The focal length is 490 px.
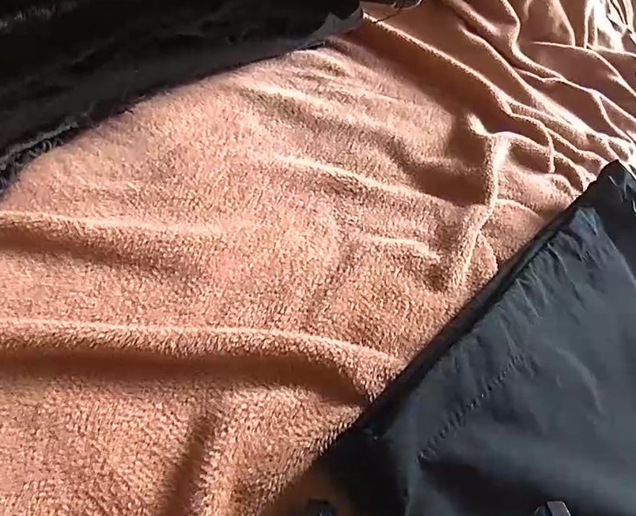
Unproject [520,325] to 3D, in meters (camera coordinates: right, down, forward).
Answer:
(0.067, 0.021, 0.152)

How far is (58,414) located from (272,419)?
55 mm

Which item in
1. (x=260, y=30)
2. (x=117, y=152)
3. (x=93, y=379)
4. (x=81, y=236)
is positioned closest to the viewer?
(x=93, y=379)

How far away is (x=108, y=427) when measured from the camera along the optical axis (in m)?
0.105

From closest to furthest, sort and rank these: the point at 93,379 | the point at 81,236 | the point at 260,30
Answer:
the point at 93,379
the point at 81,236
the point at 260,30

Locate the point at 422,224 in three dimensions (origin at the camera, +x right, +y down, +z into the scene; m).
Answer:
(0.041, -0.014, 0.189)

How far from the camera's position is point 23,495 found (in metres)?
0.088

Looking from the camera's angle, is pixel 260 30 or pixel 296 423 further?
pixel 260 30

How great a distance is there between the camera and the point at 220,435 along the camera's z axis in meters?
0.109

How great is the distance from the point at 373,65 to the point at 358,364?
191 mm

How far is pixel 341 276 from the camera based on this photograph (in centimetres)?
15.8

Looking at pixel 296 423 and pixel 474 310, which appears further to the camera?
pixel 474 310

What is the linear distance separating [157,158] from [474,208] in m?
0.127

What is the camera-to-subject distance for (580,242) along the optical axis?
188mm

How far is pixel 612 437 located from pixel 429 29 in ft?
0.944

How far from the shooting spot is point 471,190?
8.08 inches

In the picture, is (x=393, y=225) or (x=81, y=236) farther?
(x=393, y=225)

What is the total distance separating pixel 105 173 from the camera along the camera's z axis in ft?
0.530

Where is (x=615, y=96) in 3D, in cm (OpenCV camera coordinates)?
(25.3, -16.6, 37.0)

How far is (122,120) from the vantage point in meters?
0.182

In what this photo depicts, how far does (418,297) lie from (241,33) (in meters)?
0.135

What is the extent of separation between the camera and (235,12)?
17.2 centimetres

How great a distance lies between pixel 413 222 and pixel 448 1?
228mm
